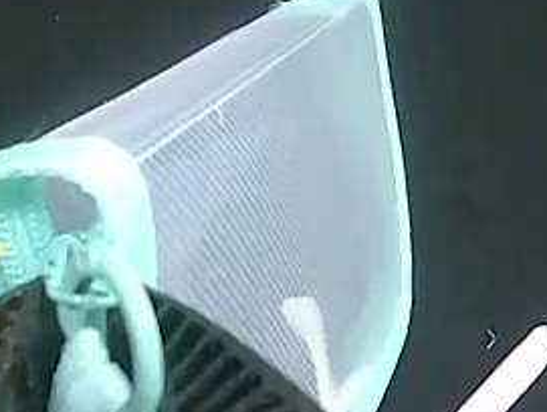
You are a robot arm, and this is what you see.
[INFO] the surface at (176, 3) depth: 31.6 cm
[INFO] the surface at (477, 330) distance from viewpoint: 38.5 cm
[INFO] farther item, the surface at (116, 215) vs the surface at (513, 239): the surface at (513, 239)
[INFO] larger camera distance the surface at (67, 410) or the surface at (61, 17): the surface at (61, 17)
[INFO] Euclidean distance the surface at (477, 330) to the surface at (116, 215): 26.8 cm
[INFO] the surface at (59, 172) depth estimate: 14.3 cm
